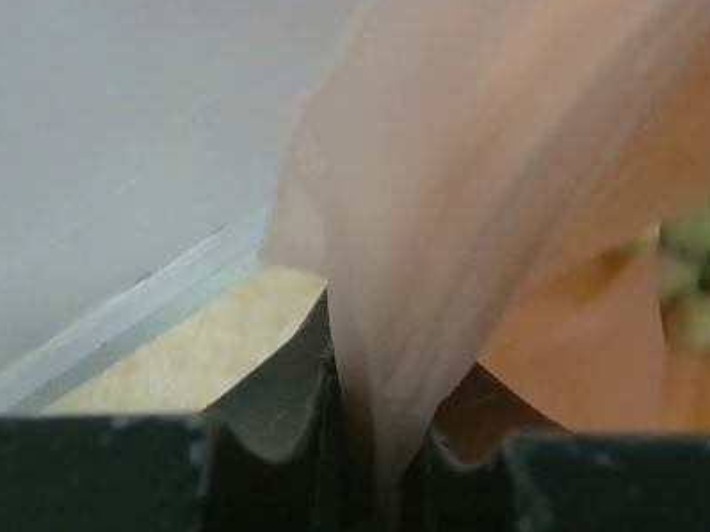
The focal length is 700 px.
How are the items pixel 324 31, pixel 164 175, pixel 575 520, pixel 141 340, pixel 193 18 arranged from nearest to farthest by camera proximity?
pixel 575 520 → pixel 193 18 → pixel 324 31 → pixel 164 175 → pixel 141 340

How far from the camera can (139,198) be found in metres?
0.410

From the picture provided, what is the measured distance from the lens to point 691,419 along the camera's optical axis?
0.273m

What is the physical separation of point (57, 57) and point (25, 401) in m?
0.297

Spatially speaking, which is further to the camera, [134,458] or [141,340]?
[141,340]

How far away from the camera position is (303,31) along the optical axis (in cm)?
34.3

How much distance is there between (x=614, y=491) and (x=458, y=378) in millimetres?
62

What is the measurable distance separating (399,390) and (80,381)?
45.3 cm

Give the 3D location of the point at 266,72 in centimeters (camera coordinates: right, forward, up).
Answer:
(-4.7, 35.9, 10.2)

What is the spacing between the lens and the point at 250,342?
0.444 meters

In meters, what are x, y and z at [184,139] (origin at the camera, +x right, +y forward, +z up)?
(-0.094, 0.381, 0.070)

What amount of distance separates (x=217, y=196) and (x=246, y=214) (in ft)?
0.100

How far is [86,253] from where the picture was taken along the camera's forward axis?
1.432ft

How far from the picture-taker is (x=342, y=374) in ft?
0.316

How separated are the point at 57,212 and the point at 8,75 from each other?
4.16 inches

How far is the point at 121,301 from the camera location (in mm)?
491

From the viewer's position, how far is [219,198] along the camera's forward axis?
438 mm

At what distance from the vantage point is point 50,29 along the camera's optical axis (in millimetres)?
291

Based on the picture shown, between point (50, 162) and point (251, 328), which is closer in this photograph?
point (50, 162)

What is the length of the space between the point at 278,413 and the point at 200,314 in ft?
1.295

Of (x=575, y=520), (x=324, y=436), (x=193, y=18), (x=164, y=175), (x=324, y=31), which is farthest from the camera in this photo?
(x=164, y=175)

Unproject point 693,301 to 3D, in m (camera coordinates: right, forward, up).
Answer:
(0.142, 0.289, -0.015)

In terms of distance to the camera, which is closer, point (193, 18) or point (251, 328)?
point (193, 18)
